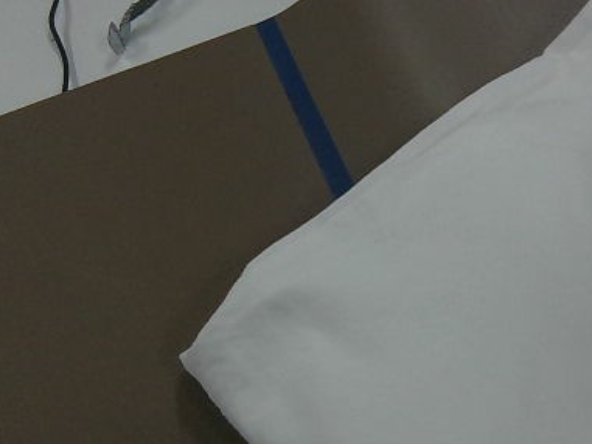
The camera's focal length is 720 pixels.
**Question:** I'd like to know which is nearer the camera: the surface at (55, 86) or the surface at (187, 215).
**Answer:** It looks like the surface at (187, 215) is nearer.

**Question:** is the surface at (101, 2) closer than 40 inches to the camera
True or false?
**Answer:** true

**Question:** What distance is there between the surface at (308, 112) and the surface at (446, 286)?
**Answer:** Approximately 4.2 inches.

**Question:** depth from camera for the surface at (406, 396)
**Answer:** Close to 9.6 inches.

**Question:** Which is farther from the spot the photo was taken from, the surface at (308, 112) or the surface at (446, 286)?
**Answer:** The surface at (308, 112).

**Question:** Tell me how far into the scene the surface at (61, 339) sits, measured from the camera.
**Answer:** Approximately 11.3 inches.

